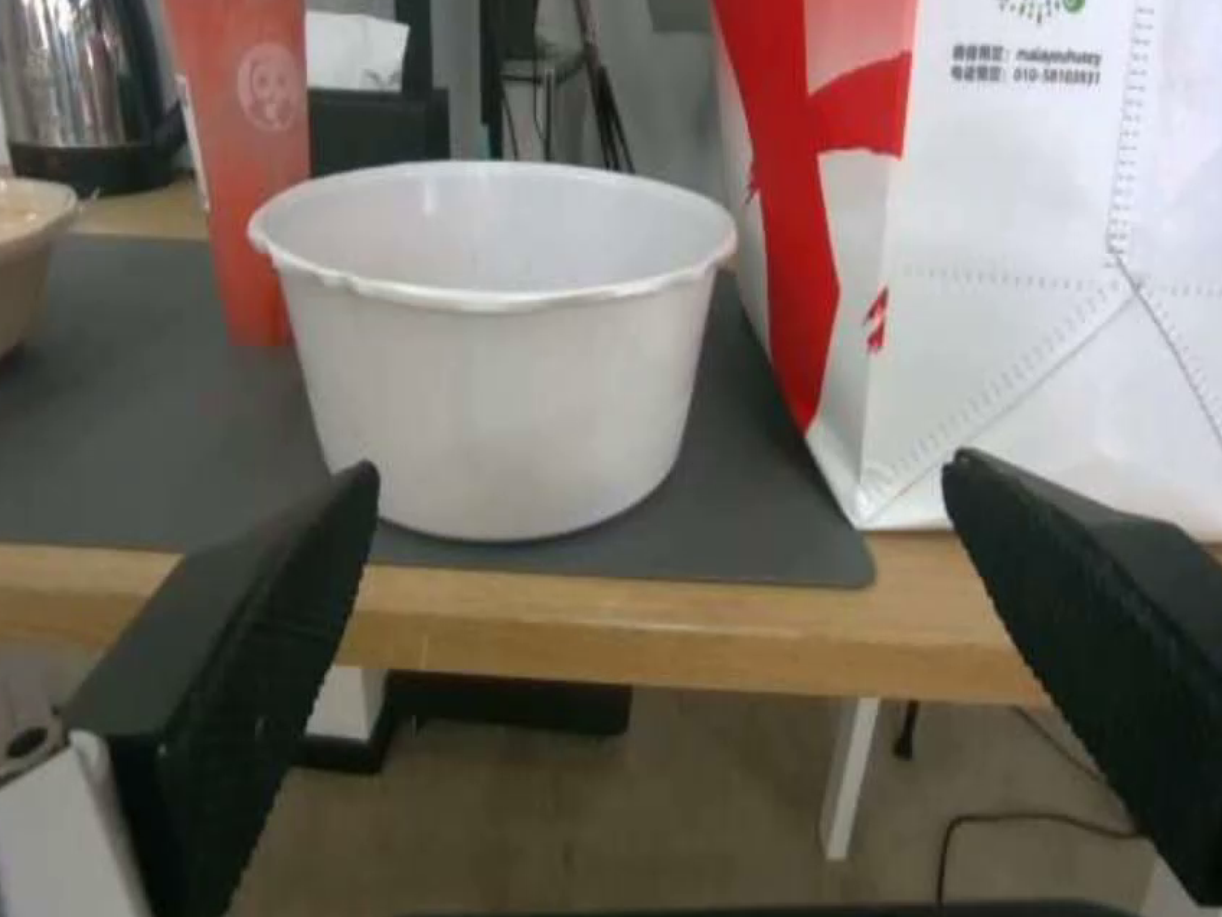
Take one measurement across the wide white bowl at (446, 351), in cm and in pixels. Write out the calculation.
True span: about 17.5 cm
Edge pixels: (299, 351), (698, 351)
Span in the image = 698 - 299 = 399 px
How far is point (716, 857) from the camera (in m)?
1.183
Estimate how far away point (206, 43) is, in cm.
39.0
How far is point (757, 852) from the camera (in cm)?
119.5
